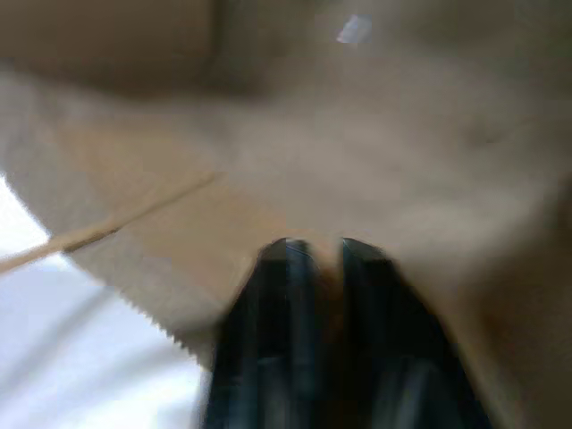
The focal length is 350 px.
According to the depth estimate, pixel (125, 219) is 10.2 cm from the camera.
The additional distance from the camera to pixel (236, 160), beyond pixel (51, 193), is 2.8 cm.
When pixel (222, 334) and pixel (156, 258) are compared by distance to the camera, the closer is pixel (222, 334).
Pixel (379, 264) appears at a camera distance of 8.0 cm.
